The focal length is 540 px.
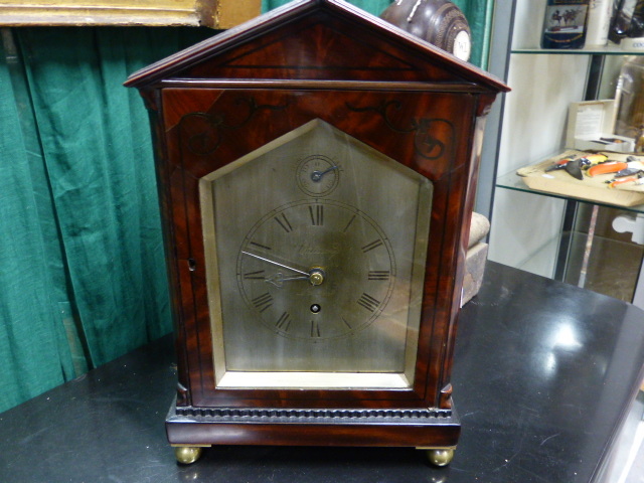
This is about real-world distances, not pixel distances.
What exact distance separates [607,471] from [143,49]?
0.96 m

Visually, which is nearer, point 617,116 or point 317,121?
point 317,121

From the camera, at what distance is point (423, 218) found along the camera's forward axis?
0.63m

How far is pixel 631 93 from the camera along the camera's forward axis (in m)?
1.56

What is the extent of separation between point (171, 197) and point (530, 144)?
1279mm

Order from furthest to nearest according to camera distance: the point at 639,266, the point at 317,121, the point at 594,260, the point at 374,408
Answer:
the point at 594,260, the point at 639,266, the point at 374,408, the point at 317,121

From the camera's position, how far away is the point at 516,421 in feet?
2.58

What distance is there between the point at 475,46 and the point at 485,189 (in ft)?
1.23

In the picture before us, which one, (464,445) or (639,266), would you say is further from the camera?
(639,266)

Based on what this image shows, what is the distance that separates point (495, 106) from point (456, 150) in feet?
2.92

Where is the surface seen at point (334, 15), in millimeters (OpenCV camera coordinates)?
(12, -219, 523)

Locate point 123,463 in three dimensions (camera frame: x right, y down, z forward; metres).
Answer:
(-0.26, 0.29, 0.70)

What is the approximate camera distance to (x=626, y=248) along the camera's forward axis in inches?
65.7

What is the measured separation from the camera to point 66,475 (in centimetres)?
68

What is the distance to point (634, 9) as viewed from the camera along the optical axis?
137 centimetres

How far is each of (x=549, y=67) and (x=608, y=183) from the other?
1.32 ft

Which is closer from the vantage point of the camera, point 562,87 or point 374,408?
point 374,408

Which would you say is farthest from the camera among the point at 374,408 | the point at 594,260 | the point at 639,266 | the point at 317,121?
the point at 594,260

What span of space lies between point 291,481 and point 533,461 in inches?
12.6

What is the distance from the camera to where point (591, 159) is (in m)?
1.51

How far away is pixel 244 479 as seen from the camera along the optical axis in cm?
68

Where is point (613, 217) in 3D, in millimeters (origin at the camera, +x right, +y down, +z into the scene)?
(845, -69, 1562)

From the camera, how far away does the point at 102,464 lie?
70cm
